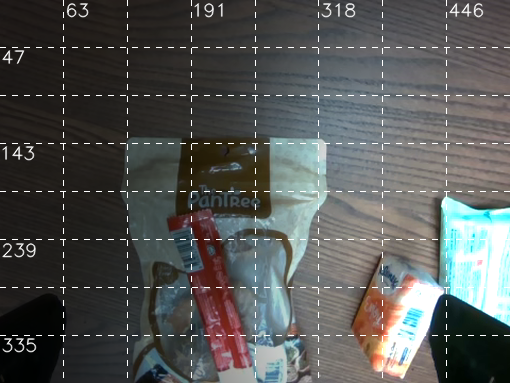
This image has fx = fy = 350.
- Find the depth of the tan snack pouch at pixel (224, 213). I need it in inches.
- Somewhere near 9.9 inches.
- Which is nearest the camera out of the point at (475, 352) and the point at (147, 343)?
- Closer: the point at (475, 352)
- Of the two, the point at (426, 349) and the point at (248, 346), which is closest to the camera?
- Pretty sure it's the point at (426, 349).
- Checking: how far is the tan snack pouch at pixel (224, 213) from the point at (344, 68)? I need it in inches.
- roughly 5.7 inches
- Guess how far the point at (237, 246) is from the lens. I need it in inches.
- Close to 10.1 inches.
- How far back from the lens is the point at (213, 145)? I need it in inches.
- The point at (213, 145) sits about 10.5 inches away.
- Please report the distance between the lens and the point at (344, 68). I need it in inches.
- 10.5 inches.
